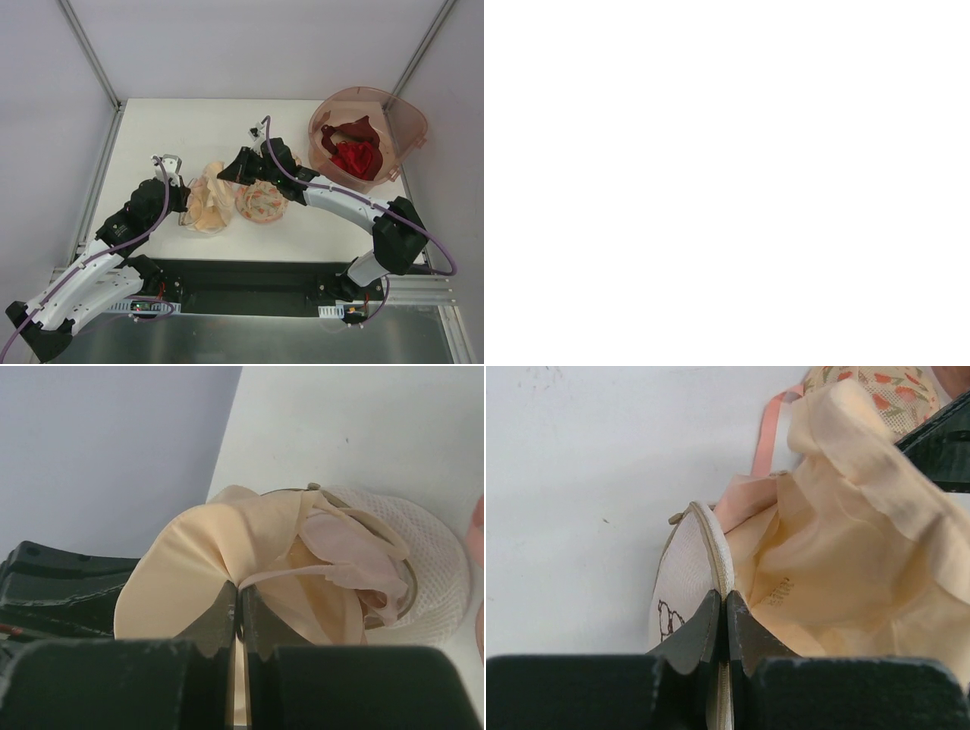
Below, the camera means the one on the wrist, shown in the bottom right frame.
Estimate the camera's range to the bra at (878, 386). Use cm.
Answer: 38.2 cm.
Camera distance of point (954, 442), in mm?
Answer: 141 mm.
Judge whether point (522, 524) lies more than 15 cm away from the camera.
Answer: Yes.
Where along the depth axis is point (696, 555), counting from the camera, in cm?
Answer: 15.9 cm.
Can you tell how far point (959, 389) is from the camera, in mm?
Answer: 453 mm.
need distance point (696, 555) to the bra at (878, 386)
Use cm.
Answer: 34.9 cm.
